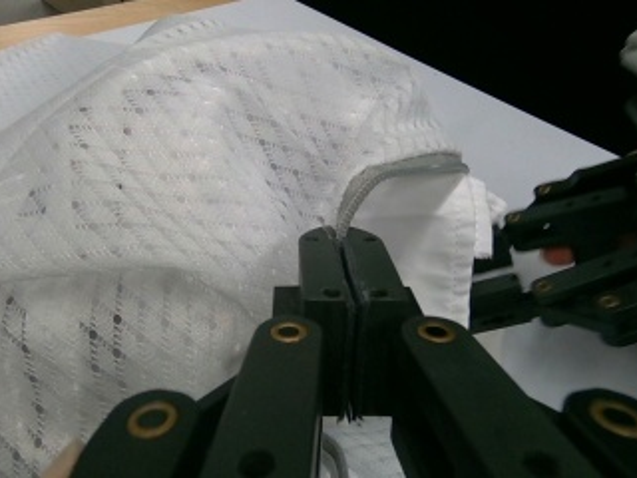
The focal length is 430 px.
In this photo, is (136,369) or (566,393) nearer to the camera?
(136,369)

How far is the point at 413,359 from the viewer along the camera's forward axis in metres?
0.068

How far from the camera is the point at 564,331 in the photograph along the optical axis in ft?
0.735

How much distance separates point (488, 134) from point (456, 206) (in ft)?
0.680

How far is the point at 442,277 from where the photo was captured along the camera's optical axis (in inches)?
6.67

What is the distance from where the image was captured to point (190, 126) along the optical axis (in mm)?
170

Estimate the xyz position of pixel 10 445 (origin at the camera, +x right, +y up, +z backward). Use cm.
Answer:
(-9.6, -6.4, -12.8)

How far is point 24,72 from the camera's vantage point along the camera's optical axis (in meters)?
0.286

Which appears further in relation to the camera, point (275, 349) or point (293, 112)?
point (293, 112)

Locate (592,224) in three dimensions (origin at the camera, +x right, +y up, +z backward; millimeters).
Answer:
(123, 7, -201)

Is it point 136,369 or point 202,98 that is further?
point 202,98

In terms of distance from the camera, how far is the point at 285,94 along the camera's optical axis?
17.6 centimetres

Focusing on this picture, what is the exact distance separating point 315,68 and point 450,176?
70mm

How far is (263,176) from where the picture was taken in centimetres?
17.1

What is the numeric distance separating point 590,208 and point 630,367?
0.277ft

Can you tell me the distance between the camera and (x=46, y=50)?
1.023 feet

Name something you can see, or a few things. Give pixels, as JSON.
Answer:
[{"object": "grey zipper strip", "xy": [357, 194]}, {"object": "white mesh laundry bag", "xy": [150, 222]}]
